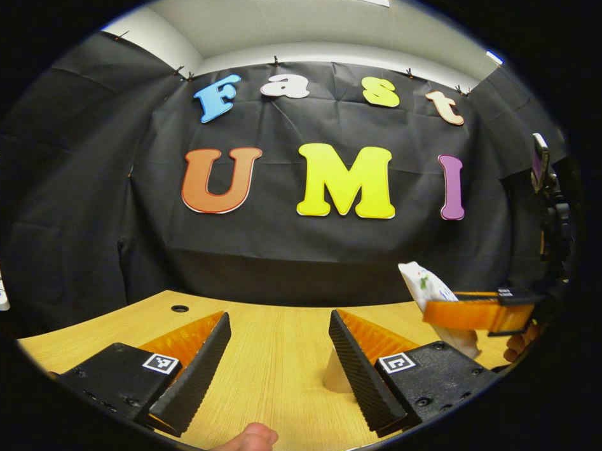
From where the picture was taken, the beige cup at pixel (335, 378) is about 7.8 inches away.
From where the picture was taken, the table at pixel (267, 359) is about 11.0 inches away.
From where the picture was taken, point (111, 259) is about 18.2 inches away.
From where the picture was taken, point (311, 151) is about 26.9 inches away.
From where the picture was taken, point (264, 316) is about 18.6 inches away.
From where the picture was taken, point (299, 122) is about 27.7 inches away.
